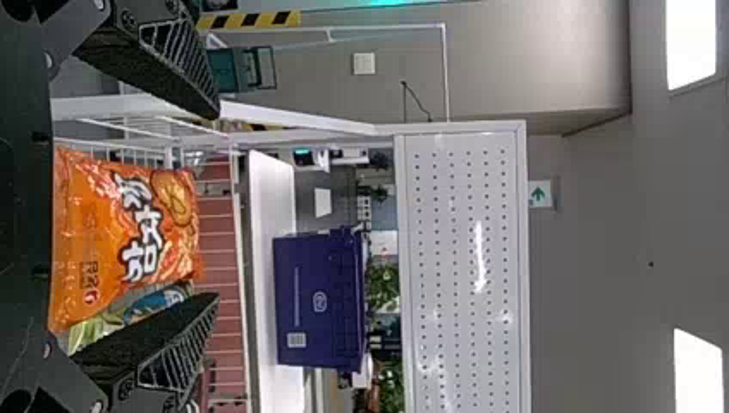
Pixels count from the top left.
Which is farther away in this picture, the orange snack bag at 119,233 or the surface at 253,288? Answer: the surface at 253,288
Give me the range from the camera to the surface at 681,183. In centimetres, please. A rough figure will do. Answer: 175 centimetres
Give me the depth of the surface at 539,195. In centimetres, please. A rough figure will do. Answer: 308 centimetres
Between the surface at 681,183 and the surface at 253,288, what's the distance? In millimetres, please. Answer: 1986 millimetres
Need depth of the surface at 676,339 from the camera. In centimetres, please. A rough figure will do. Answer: 180 centimetres
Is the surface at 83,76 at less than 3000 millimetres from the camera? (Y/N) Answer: Y
